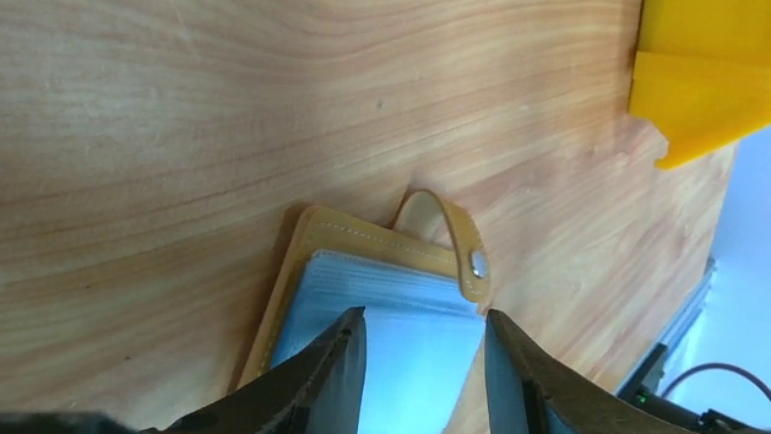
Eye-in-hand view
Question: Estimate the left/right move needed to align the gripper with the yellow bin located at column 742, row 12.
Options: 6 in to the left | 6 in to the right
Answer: 6 in to the right

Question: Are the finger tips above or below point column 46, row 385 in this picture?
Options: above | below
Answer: above

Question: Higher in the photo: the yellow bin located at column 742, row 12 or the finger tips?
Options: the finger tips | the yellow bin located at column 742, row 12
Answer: the yellow bin located at column 742, row 12

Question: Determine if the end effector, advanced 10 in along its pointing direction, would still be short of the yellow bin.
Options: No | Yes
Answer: No

